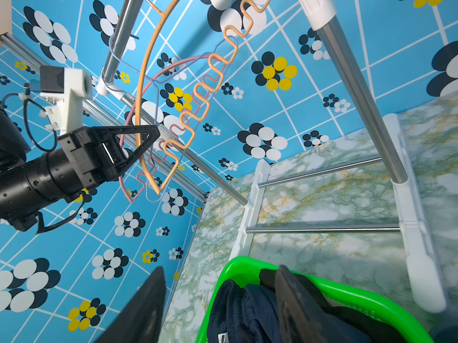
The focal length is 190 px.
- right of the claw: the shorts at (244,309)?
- yes
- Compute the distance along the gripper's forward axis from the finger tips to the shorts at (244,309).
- roughly 14.3 centimeters
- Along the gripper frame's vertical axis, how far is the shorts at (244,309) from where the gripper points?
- 28.2 centimeters down
